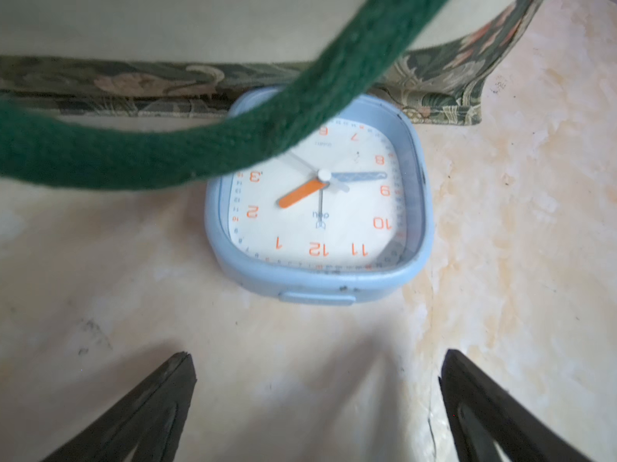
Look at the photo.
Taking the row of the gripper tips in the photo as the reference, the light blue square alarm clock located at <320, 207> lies above it.
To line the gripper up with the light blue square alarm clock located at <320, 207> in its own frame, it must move 0.044 metres up.
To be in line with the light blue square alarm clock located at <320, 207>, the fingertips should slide 0.003 metres right.
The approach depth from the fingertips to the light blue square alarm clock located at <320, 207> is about 0.038 metres.
